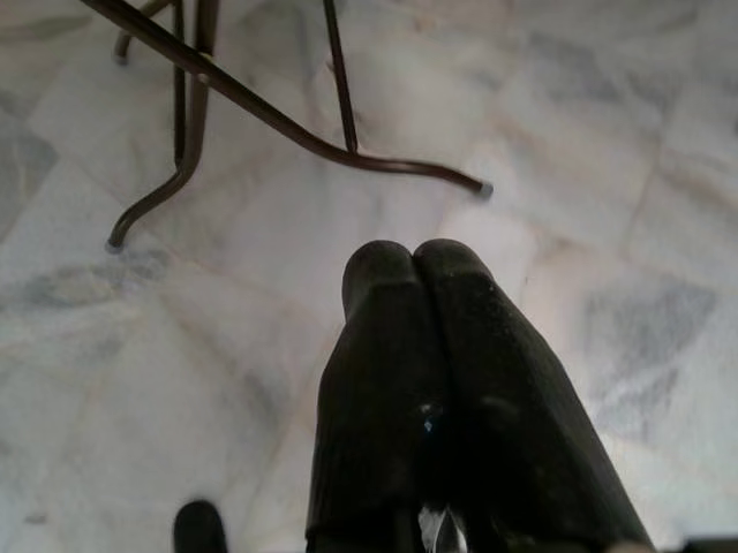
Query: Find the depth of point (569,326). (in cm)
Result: 67.1 cm
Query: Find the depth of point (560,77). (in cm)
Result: 82.8 cm
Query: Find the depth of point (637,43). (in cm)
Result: 83.6 cm
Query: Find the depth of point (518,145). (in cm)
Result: 78.9 cm
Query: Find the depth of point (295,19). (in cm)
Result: 90.2 cm
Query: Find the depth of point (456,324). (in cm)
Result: 6.4 cm
